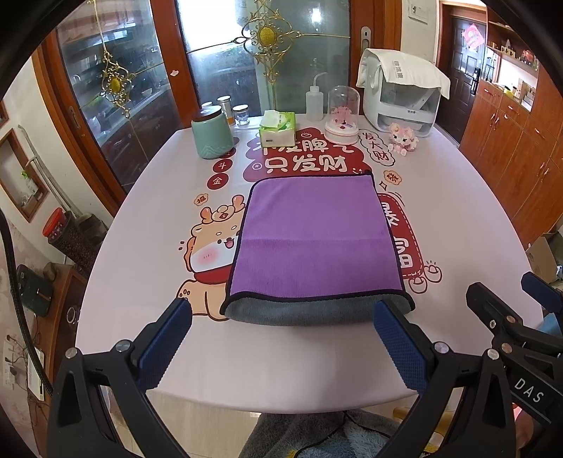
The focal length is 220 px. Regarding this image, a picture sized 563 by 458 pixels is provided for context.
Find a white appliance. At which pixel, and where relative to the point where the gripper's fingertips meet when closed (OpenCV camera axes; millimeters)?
(400, 91), offset (393, -512, 369)

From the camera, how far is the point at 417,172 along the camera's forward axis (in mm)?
491

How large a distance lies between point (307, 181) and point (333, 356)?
361 mm

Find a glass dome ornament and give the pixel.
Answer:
(343, 116)

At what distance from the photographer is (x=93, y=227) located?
1155 mm

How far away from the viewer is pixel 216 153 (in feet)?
1.84

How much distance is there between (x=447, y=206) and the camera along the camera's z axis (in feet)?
1.36

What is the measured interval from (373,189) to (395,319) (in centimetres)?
41.8

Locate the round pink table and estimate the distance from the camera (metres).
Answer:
(457, 225), 0.378 metres

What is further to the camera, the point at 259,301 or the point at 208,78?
the point at 208,78

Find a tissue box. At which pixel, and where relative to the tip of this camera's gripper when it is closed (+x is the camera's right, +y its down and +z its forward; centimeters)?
[278,130], offset (-0.4, -32.9, 40.8)

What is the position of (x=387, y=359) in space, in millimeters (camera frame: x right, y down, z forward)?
(157, 176, 253)

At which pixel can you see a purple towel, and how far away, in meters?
(313,239), 0.383 meters

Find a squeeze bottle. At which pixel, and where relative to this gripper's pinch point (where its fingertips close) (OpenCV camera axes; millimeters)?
[314, 102], offset (119, -503, 504)

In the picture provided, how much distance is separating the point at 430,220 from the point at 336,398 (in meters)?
0.40

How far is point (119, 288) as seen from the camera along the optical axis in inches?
13.90

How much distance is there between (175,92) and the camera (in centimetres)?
63.5

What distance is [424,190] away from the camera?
1.471ft

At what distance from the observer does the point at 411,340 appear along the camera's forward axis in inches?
2.79

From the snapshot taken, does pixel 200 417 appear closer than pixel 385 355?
No

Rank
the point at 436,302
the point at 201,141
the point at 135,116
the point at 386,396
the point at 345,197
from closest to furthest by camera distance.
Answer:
the point at 386,396 < the point at 436,302 < the point at 345,197 < the point at 201,141 < the point at 135,116

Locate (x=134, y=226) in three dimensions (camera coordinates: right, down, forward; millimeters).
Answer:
(-360, -30, 451)

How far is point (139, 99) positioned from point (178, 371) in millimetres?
2132
